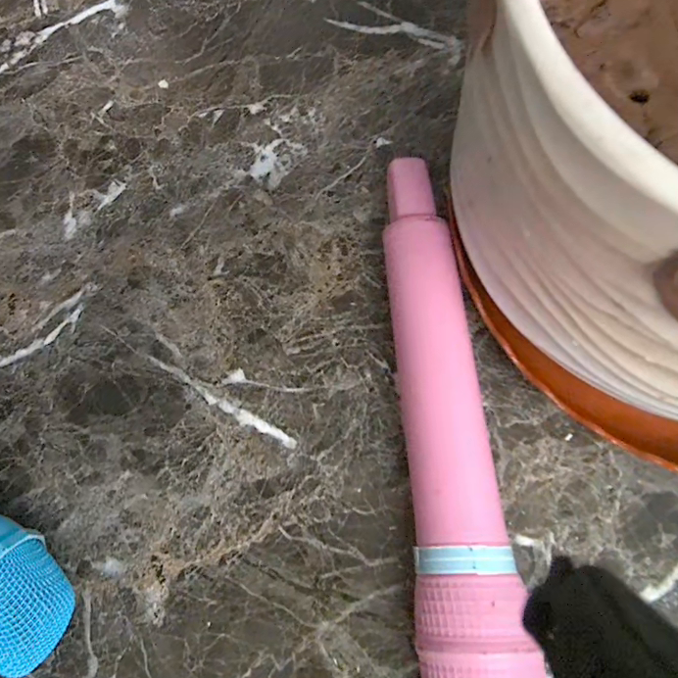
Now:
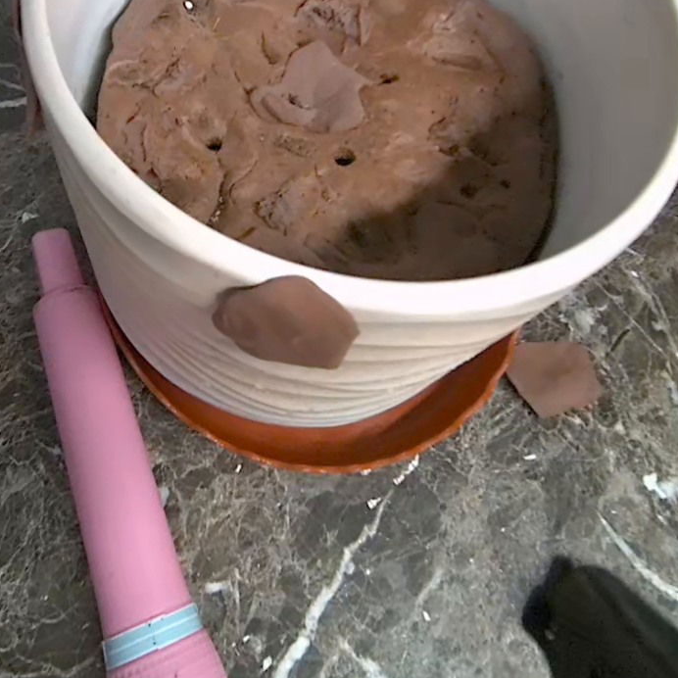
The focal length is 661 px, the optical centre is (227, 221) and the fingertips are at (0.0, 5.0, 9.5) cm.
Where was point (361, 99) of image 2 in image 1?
out of view
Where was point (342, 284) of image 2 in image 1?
out of view
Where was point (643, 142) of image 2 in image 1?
out of view
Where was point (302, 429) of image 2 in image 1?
[658, 418]
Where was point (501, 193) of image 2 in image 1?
out of view
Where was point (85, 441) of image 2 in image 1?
[426, 363]
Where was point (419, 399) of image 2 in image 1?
out of view
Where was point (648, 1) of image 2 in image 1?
out of view
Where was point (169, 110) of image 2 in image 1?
[595, 53]
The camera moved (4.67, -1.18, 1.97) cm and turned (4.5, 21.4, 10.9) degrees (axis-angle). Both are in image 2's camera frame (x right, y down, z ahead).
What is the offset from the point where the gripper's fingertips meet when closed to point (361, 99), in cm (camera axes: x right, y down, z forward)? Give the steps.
Same point in image 1: out of view, so can't triangulate
Estimated depth ≈ 25.3 cm
Right of the camera ≈ 5.1 cm
Down from the camera ≈ -4.4 cm
Offset = (right, down, depth) − fingertips = (5.1, -4.4, 25.3) − (0.0, 5.0, 9.5) = (5.1, -9.4, 15.8) cm
Would closing now pinch that exact spot? no
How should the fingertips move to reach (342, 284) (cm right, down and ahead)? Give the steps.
Same point in image 1: out of view, so can't triangulate
Estimated depth ≈ 15.3 cm
Right of the camera = (x − centre x) × depth / focal length = (342 − 227) × 15.3 / 661 = 2.7 cm
Down from the camera = (y − centre y) × depth / focal length = (284 − 221) × 15.3 / 661 = 1.5 cm
Offset = (right, down, depth) − fingertips = (2.7, 1.5, 15.3) − (0.0, 5.0, 9.5) = (2.7, -3.5, 5.8) cm
Would closing now pinch that exact spot? no
